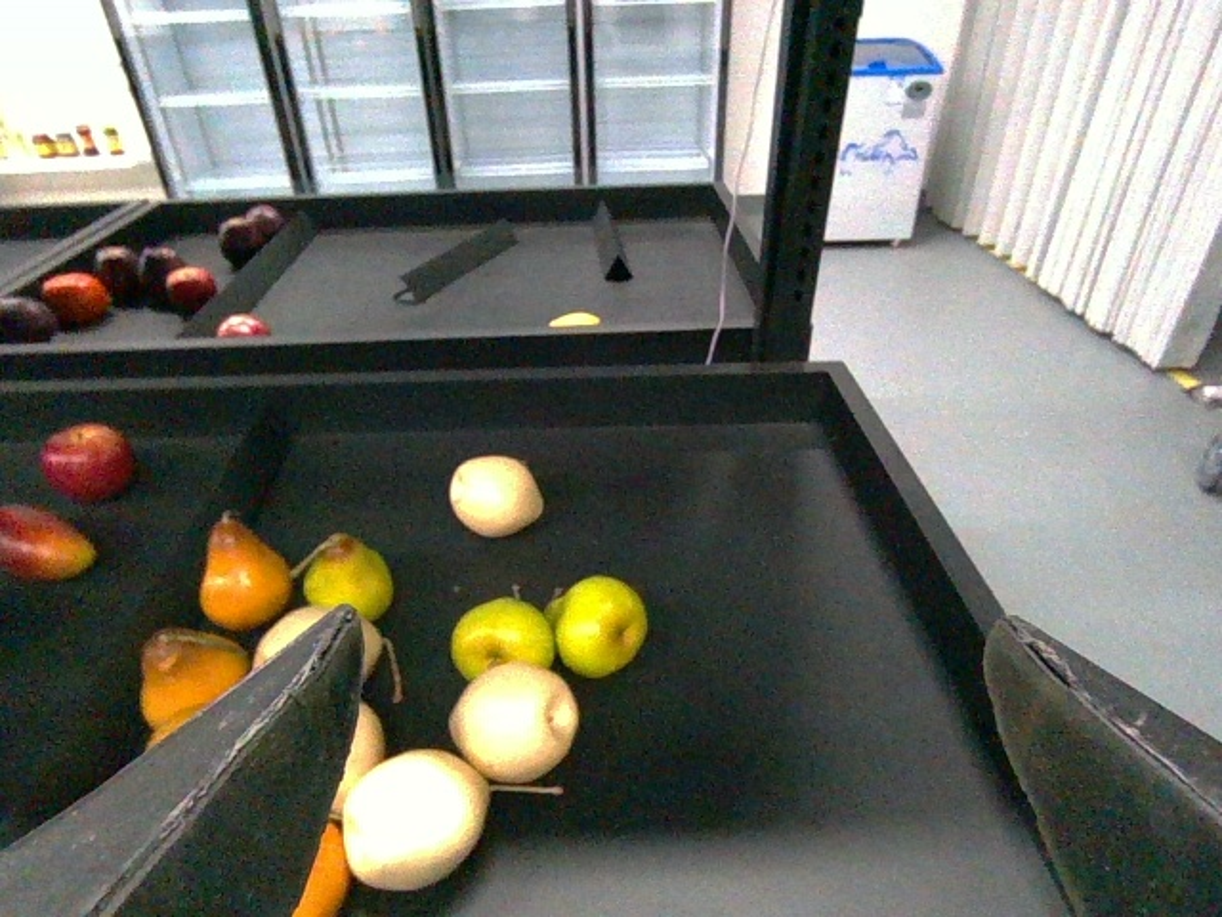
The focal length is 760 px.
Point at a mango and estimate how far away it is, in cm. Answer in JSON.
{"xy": [39, 541], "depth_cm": 65.4}
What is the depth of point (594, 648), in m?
0.575
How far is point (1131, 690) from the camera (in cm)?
8.2
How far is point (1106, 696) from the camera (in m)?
0.081
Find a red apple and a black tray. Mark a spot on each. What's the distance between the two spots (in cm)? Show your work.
Red apple: pixel (86, 461), depth ≈ 74.6 cm
Black tray: pixel (898, 574), depth ≈ 69.3 cm
Gap in the image plane ≈ 78.9 cm
Depth gap = 74.6 − 69.3 = 5.3 cm
Straight-line distance = √(gap in the image plane² + depth gap²) = √(78.9² + 5.3²) = 79.1 cm
